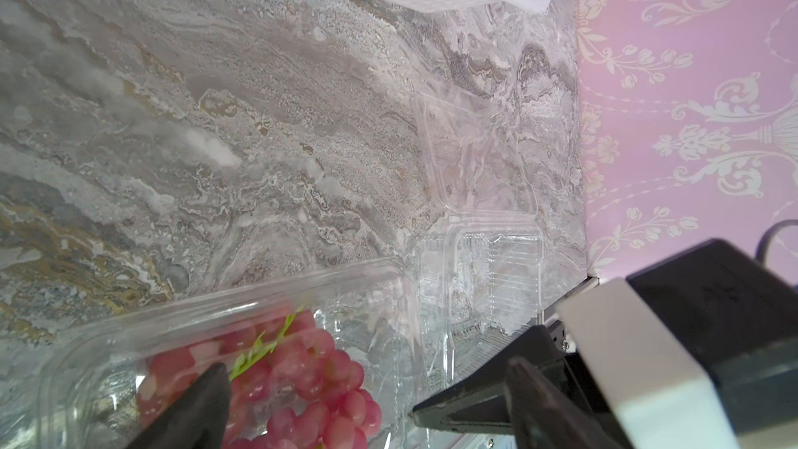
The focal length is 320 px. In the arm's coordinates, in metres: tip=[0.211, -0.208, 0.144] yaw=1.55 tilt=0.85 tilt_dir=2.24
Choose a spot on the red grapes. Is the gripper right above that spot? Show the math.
Red grapes: at (312, 387)
Where the gripper would land: (225, 287)
Gap right in the picture ≈ 0.035 m
Gap up in the picture ≈ -0.051 m
Picture right, in the arm's axes = (cos(yaw), sin(yaw)) = (cos(1.55), sin(1.55)) = (0.021, 1.000)
Picture up, in the arm's axes = (-sin(yaw), cos(yaw)) = (-1.000, 0.021)
Move = gap right × picture right + gap up × picture up = 0.035 × (0.021, 1.000) + (-0.051) × (-1.000, 0.021) = (0.052, 0.034) m
Target = tip + move = (0.211, -0.208) + (0.052, 0.034) = (0.263, -0.174) m
Distance to move = √(0.052² + 0.034²) = 0.062 m
Lined up (within 0.02 m)? 0.062 ≥ 0.02, so no
